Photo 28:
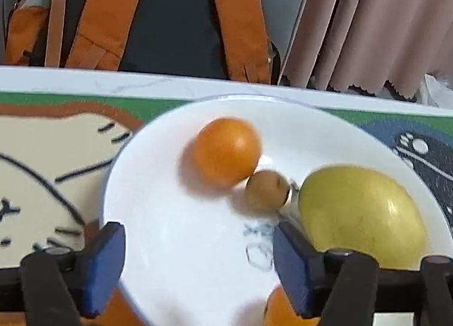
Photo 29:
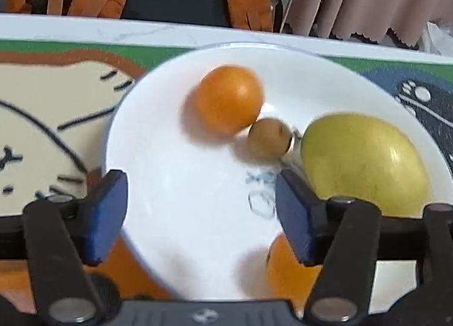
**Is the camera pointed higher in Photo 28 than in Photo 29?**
Yes.

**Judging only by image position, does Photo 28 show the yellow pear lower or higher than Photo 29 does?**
Lower.

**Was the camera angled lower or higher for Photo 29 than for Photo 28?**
Lower.

